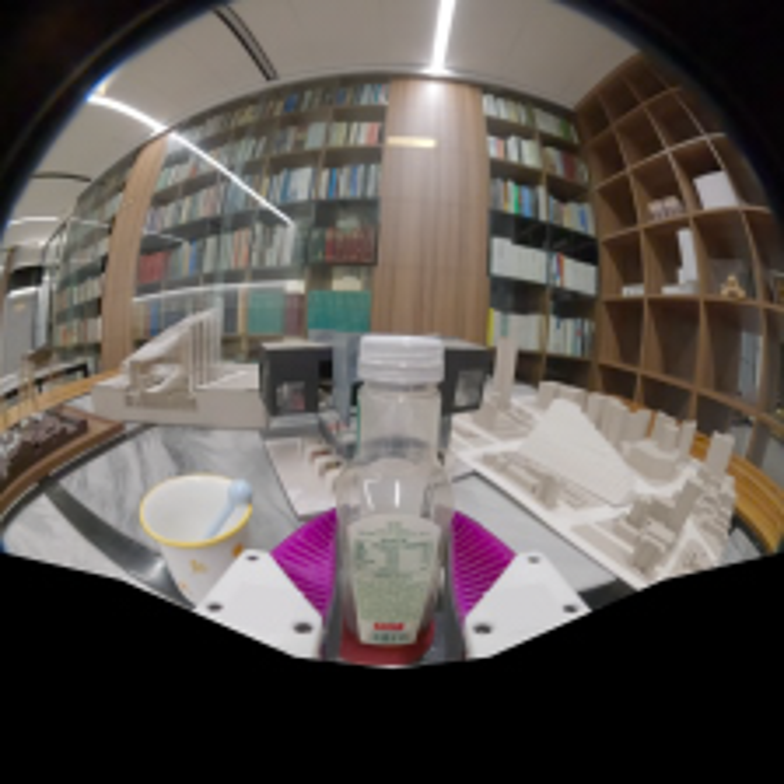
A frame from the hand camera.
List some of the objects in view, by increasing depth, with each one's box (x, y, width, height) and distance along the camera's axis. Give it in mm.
1. light blue spoon: [206, 480, 46, 59]; 196 mm
2. white yellow cup: [140, 476, 112, 130]; 205 mm
3. black box: [259, 343, 73, 73]; 420 mm
4. white building model: [91, 308, 175, 119]; 564 mm
5. wooden bookshelf: [133, 77, 255, 280]; 1807 mm
6. wooden bookshelf: [483, 88, 140, 300]; 1831 mm

